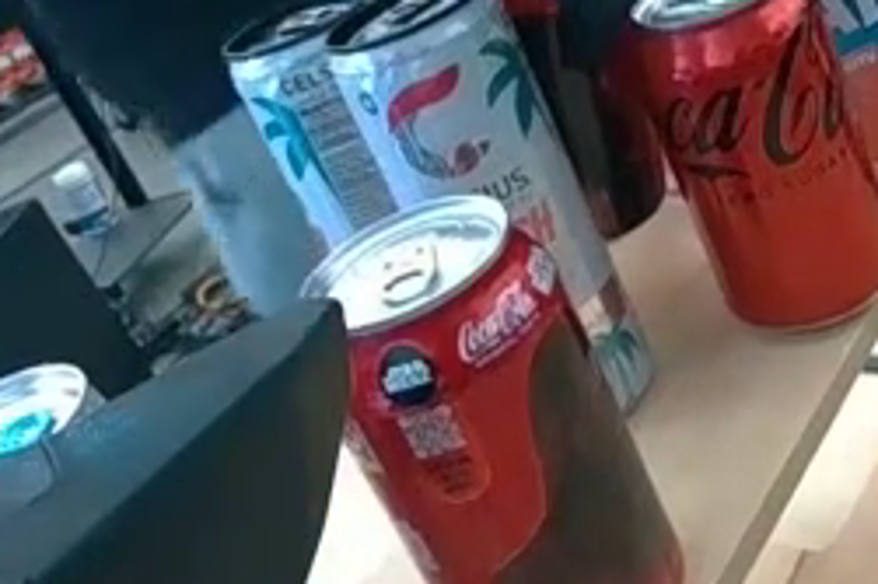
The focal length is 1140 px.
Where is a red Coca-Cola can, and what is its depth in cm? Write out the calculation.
Location: (736, 43)
Edges: (677, 172), (849, 114)
Apparent size = √((849 - 677)² + (172 - 114)²) = 182 px
Actual size ≈ 5.9 cm
Depth = focal length · actual size / apparent size = 1140 · 5.9 / 182 = 37.0 cm
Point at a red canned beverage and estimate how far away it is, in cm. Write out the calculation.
Location: (487, 435)
Edges: (384, 497), (611, 396)
Apparent size = √((611 - 384)² + (497 - 396)²) = 248 px
Actual size ≈ 5.9 cm
Depth = focal length · actual size / apparent size = 1140 · 5.9 / 248 = 27.1 cm
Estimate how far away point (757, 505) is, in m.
0.334
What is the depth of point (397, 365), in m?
0.249
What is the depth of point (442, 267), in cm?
26.3
